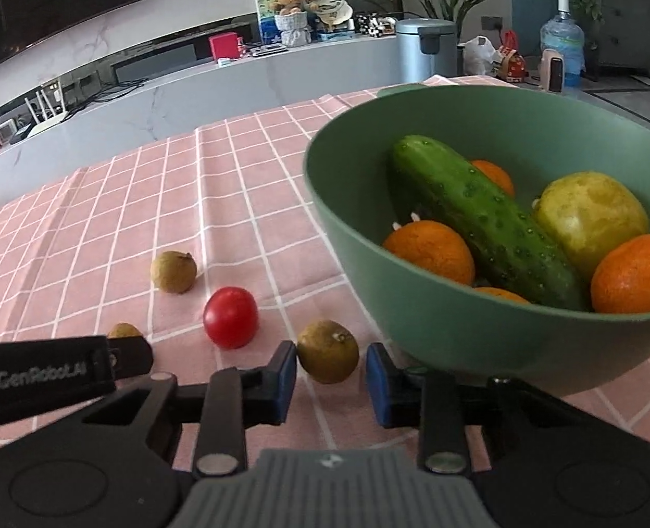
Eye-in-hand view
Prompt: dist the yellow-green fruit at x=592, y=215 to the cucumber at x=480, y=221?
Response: Approximately 5.4 centimetres.

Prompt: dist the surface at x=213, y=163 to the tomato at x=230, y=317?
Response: Approximately 22.8 centimetres.

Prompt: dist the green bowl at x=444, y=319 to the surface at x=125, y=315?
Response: Approximately 18.8 centimetres.

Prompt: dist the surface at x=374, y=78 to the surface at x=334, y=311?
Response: Approximately 163.5 centimetres.

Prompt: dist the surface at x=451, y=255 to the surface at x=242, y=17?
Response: Approximately 176.8 centimetres.

